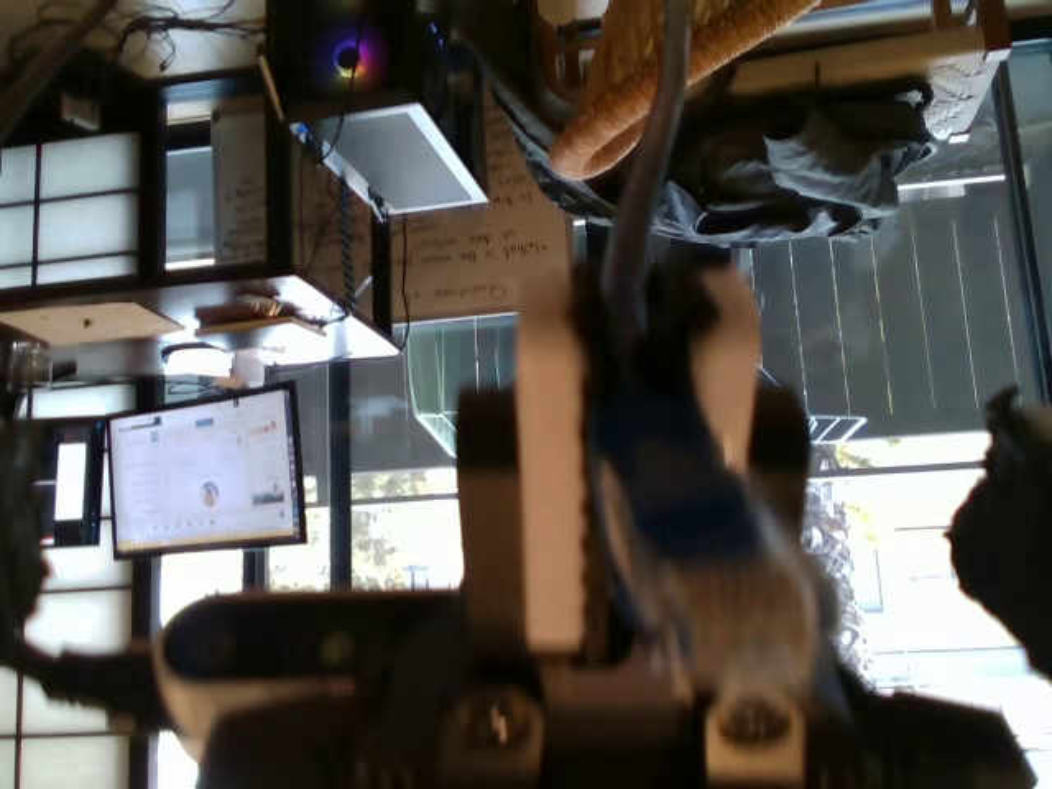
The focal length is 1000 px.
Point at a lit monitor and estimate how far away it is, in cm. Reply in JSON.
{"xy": [207, 469], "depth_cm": 192.8}
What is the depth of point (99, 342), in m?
2.00
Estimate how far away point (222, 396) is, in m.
1.94
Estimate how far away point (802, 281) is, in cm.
311.4
